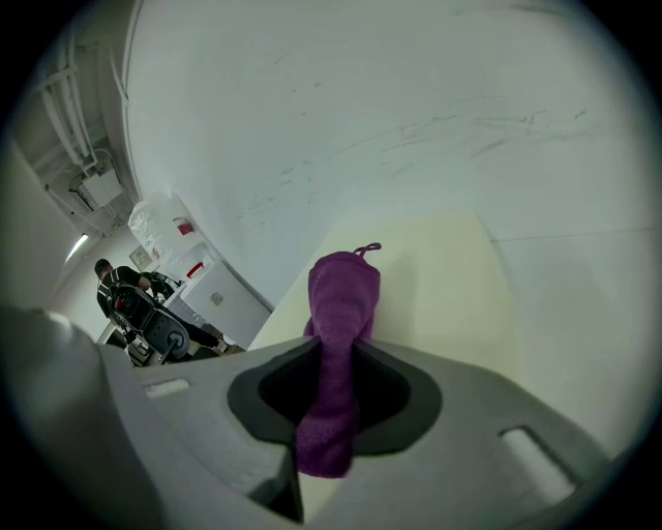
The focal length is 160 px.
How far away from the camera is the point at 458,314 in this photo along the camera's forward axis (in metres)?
0.099

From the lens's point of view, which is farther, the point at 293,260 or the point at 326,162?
the point at 293,260

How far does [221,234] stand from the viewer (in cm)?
57.9

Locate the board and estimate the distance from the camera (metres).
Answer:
(446, 278), 0.127 metres

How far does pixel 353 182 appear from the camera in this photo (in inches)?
8.93

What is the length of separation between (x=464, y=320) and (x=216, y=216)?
70.9cm

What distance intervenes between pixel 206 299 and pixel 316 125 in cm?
90.9

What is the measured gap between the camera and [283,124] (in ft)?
0.661

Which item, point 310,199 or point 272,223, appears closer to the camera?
point 310,199

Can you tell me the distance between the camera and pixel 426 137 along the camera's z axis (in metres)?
0.142

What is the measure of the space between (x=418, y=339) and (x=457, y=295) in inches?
2.04

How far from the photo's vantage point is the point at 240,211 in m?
0.411

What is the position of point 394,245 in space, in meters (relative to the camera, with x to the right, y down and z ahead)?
(0.084, -0.020, 0.196)

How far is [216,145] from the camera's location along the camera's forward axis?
0.281m

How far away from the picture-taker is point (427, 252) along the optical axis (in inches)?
6.38

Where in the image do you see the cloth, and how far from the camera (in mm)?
(341,300), 107 mm

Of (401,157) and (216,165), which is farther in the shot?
(216,165)

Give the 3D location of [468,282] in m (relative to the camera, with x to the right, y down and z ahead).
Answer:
(0.123, 0.019, 0.113)

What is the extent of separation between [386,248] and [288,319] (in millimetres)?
152
